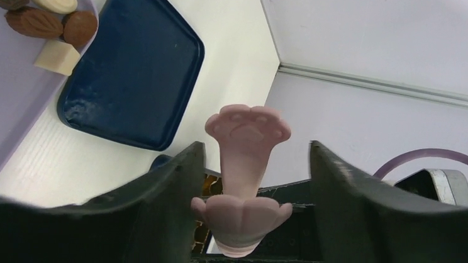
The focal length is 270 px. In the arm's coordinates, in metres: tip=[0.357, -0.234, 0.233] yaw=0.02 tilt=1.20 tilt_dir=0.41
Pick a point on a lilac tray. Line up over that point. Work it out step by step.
Lilac tray: at (24, 85)
Spot straight below the gripper: (12, 85)
Gap right in the image ≈ 0.008 m
Gap up in the image ≈ -0.003 m
Image right, in the arm's axes = (cos(yaw), sin(yaw)) = (cos(0.02), sin(0.02)) = (1.000, 0.020)
Image up, in the arm's axes = (-sin(yaw), cos(yaw)) = (-0.020, 1.000)
Move = gap right × image right + gap up × image up = 0.008 × (1.000, 0.020) + (-0.003) × (-0.020, 1.000) = (0.008, -0.003) m
Target = tip + move = (0.357, -0.234) + (0.008, -0.003) = (0.365, -0.237) m
Length of the move = √(0.008² + (-0.003)²) = 0.009 m
Lined up to begin with (within 0.02 m)? 0.009 < 0.02, so yes
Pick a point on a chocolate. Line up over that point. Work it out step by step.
Chocolate: at (31, 21)
Spot straight below the gripper: (12, 85)
Gap right in the image ≈ 0.024 m
Gap up in the image ≈ 0.049 m
Image right, in the arm's axes = (cos(yaw), sin(yaw)) = (cos(0.02), sin(0.02)) = (1.000, 0.020)
Image up, in the arm's axes = (-sin(yaw), cos(yaw)) = (-0.020, 1.000)
Move = gap right × image right + gap up × image up = 0.024 × (1.000, 0.020) + 0.049 × (-0.020, 1.000) = (0.023, 0.049) m
Target = tip + move = (0.357, -0.234) + (0.023, 0.049) = (0.380, -0.185) m
Length of the move = √(0.023² + 0.049²) = 0.054 m
Lined up to begin with (within 0.02 m)? 0.054 ≥ 0.02, so no
